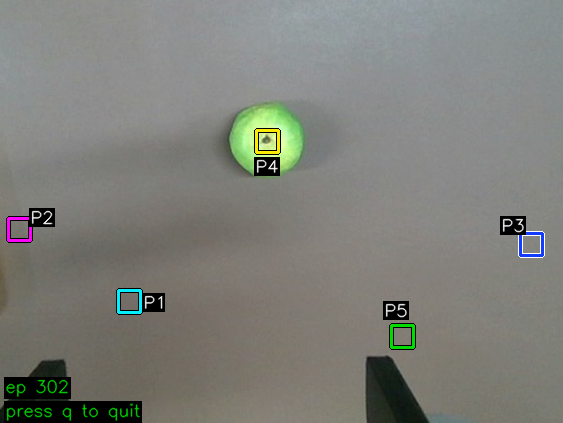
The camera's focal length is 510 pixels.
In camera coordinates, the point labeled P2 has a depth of 23.5 in.
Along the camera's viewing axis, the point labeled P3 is 23.9 in out.
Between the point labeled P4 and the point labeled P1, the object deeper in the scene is the point labeled P1.
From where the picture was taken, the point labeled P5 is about 25.2 in away.
